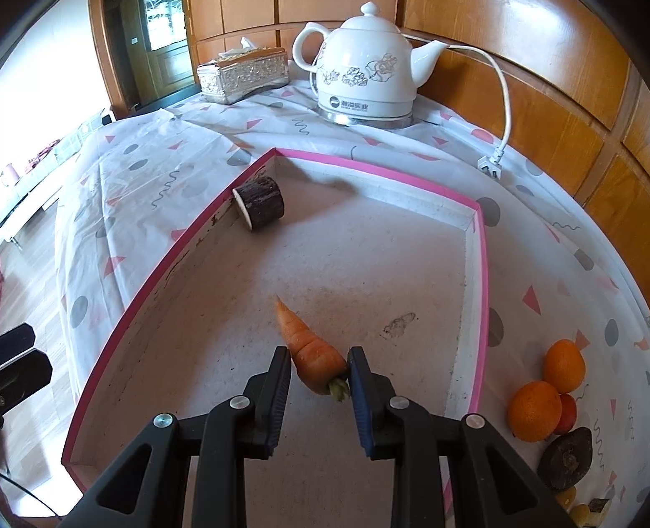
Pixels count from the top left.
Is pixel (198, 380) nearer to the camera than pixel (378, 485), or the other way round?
Pixel (378, 485).
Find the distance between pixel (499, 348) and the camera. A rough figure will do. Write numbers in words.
One hundred thirty-nine millimetres.
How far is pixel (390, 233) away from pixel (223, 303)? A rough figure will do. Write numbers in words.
One hundred twenty-eight millimetres.
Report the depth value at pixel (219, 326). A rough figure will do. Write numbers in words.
One hundred forty-one millimetres.
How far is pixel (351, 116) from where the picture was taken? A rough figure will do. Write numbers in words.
Three hundred fourteen millimetres.
